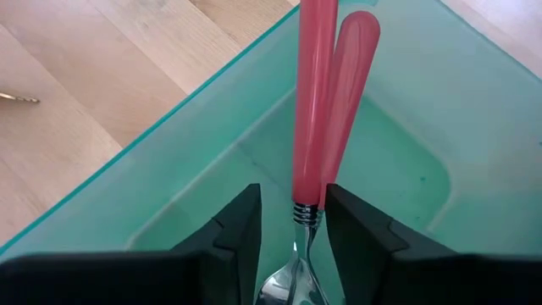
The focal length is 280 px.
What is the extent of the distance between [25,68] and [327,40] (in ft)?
0.589

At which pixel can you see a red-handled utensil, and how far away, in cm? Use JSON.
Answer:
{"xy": [312, 101], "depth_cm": 9.5}

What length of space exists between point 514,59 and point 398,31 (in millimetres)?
80

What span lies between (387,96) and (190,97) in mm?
121

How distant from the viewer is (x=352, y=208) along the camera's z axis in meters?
0.083

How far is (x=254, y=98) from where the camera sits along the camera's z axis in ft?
0.543

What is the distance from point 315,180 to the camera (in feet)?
0.330

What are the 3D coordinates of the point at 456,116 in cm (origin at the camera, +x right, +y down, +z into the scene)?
(11.7, -2.2, 17.1)

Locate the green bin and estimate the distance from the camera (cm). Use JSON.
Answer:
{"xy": [398, 161], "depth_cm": 16.2}

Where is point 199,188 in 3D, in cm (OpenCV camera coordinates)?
(-3.9, 2.0, 15.1)

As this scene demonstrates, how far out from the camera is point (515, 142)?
169mm

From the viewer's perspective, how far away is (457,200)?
0.158m

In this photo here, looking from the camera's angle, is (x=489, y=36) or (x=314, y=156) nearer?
(x=314, y=156)

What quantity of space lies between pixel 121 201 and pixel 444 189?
0.597ft

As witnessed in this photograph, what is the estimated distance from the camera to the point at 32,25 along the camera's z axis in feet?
0.556

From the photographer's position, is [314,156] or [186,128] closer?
[314,156]

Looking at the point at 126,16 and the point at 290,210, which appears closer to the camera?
the point at 290,210

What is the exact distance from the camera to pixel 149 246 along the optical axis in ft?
0.465

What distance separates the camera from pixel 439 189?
0.522ft
